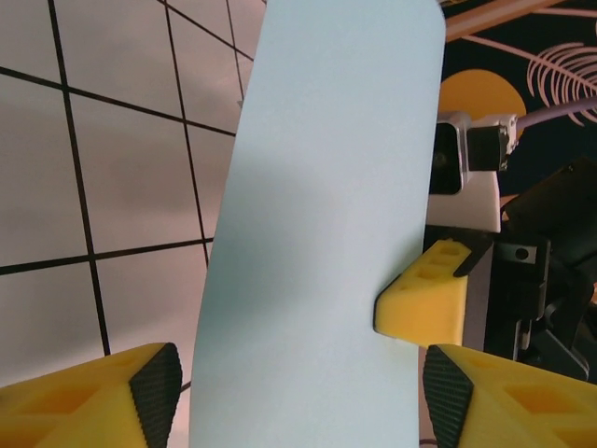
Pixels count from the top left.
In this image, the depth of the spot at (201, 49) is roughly 0.34 m.
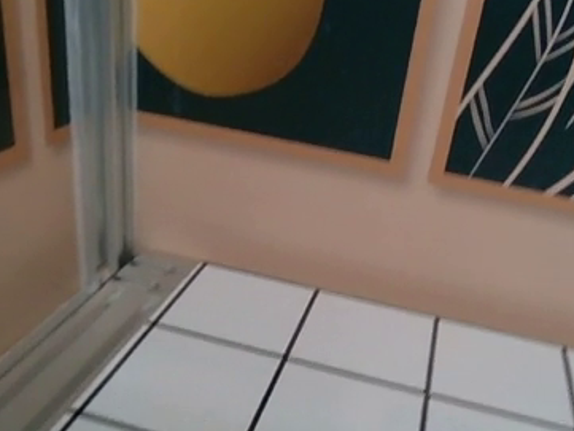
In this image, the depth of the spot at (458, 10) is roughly 0.43 m.
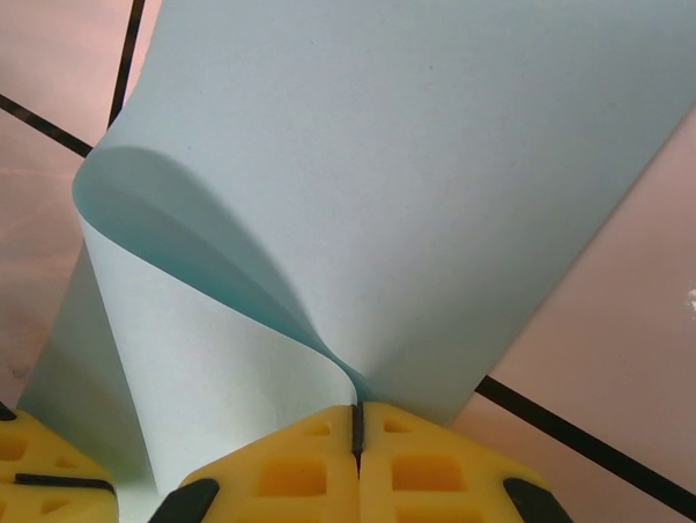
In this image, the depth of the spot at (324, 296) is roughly 0.10 m.
